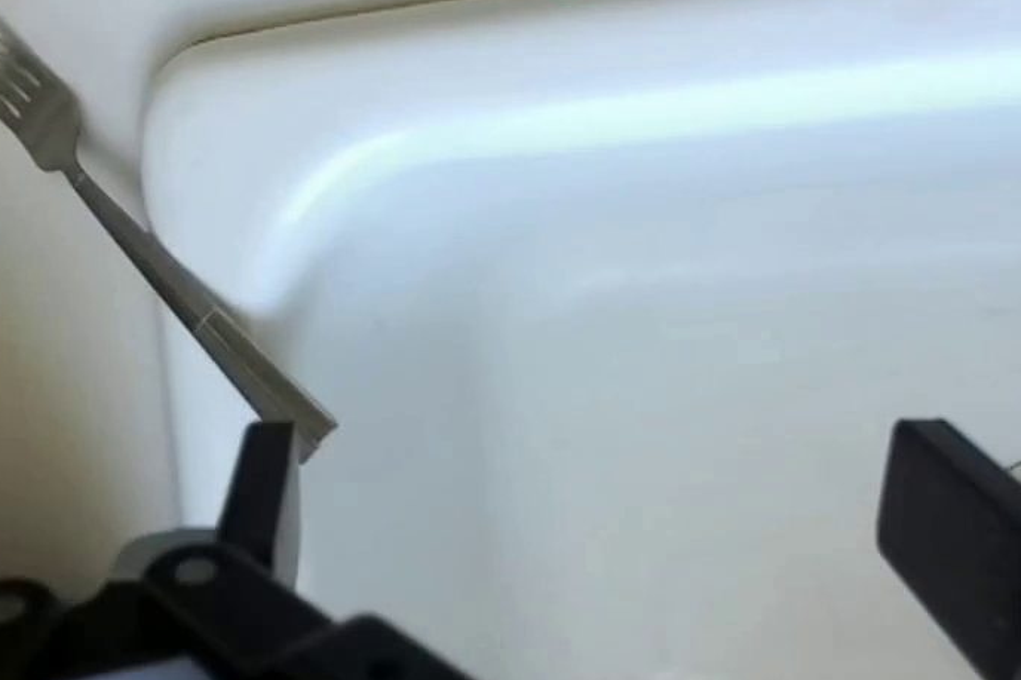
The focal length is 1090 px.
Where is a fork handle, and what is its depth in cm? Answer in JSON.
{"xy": [279, 400], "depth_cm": 34.6}
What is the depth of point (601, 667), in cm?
37.1
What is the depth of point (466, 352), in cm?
38.8
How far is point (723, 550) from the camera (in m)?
0.353
